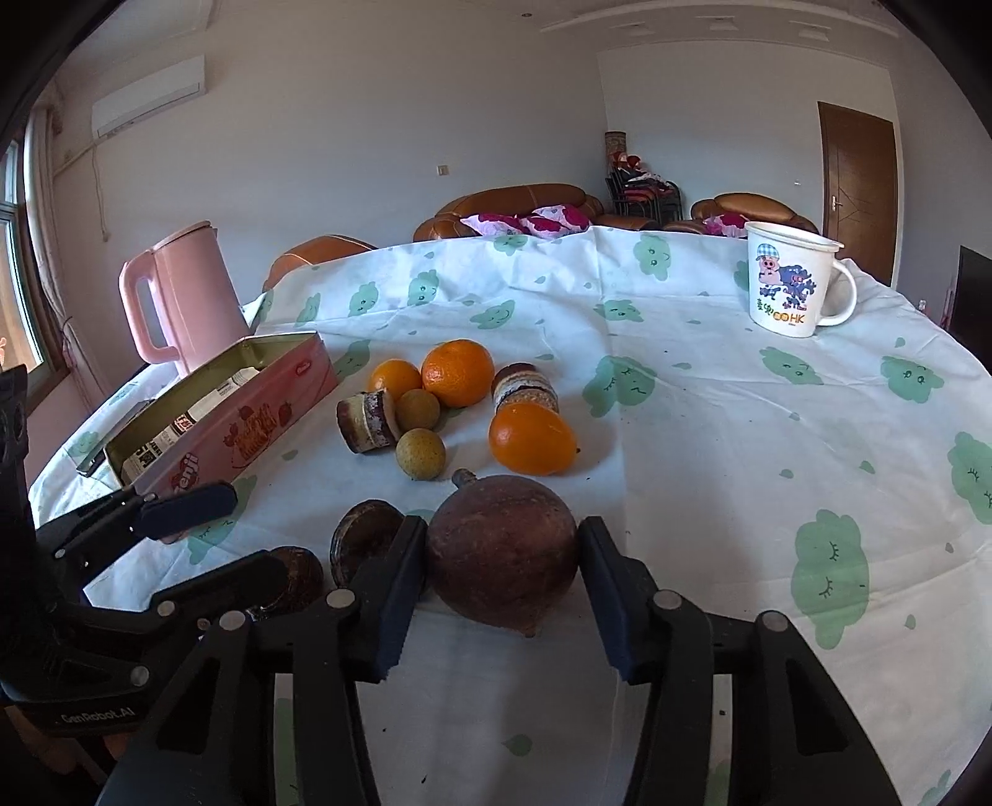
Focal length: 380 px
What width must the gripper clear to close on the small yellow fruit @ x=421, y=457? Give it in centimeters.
2.6

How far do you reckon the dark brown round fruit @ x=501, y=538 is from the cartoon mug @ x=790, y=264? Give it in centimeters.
33.1

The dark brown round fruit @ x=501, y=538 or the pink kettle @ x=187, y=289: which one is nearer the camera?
dark brown round fruit

